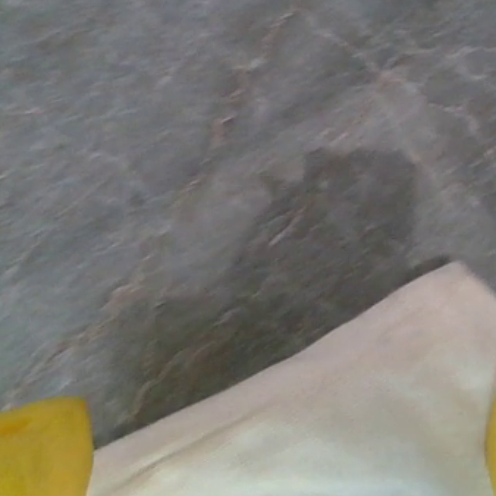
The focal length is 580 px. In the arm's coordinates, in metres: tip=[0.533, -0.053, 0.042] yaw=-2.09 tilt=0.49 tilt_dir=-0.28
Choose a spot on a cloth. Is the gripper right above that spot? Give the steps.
Cloth: at (344, 457)
Going straight down, the gripper lands at: (297, 397)
Offset right in the picture ≈ 0.009 m
Offset up in the picture ≈ -0.011 m
Picture right, in the arm's axes = (cos(yaw), sin(yaw)) = (cos(-2.09), sin(-2.09)) = (-0.496, -0.868)
Picture up, in the arm's axes = (-sin(yaw), cos(yaw)) = (0.868, -0.496)
Move = offset right · picture right + offset up · picture up = 0.009 · (-0.496, -0.868) + (-0.011) · (0.868, -0.496) = (-0.014, -0.002) m
Goal = tip + move = (0.533, -0.053) + (-0.014, -0.002) = (0.519, -0.055) m
Length of the move = √((-0.014)² + (-0.002)²) = 0.014 m
Lined up (within 0.02 m)? 0.014 < 0.02, so yes
